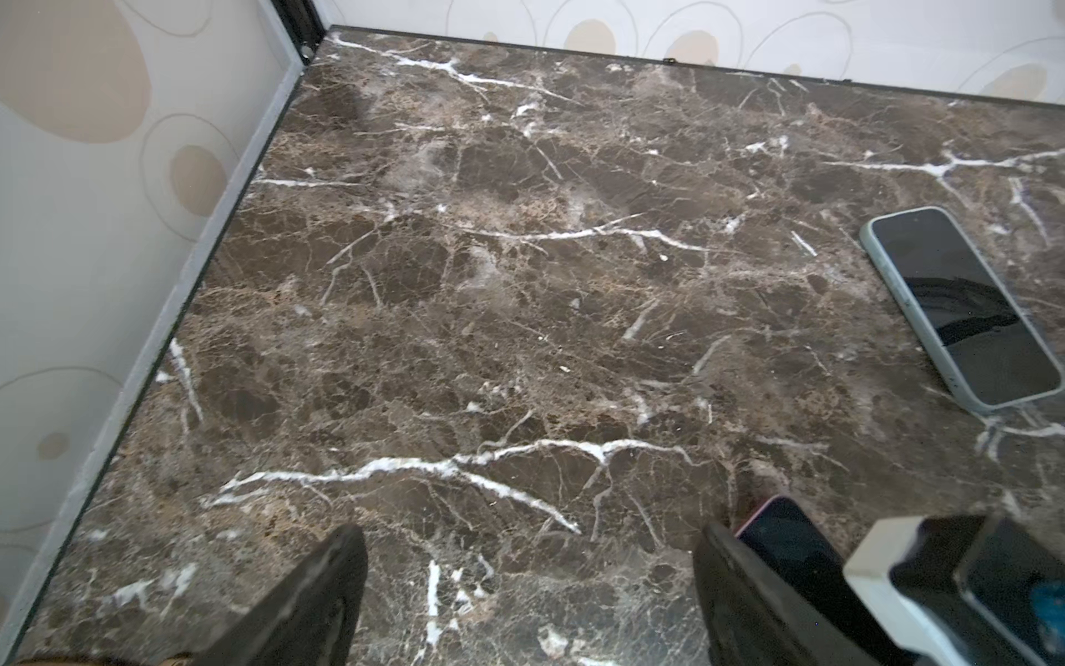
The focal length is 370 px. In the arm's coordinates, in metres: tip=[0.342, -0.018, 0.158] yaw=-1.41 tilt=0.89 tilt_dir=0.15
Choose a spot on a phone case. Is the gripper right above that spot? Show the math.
Phone case: at (963, 394)
Going straight down, the gripper lands at: (522, 526)
Offset right in the image: about 0.307 m
Offset up in the image: about 0.074 m
Image right, in the arm's axes = (cos(yaw), sin(yaw)) = (cos(-1.41), sin(-1.41)) = (0.160, -0.987)
Image up, in the arm's axes = (-sin(yaw), cos(yaw)) = (0.987, 0.160)
Move = offset right * image right + offset up * image up = 0.307 * (0.160, -0.987) + 0.074 * (0.987, 0.160) = (0.122, -0.291) m
Goal = tip + move = (0.342, -0.018) + (0.122, -0.291) = (0.464, -0.309) m
Length of the move = sqrt(0.122^2 + (-0.291)^2) = 0.316 m
Lined up (within 0.02 m)? 0.316 >= 0.02, so no
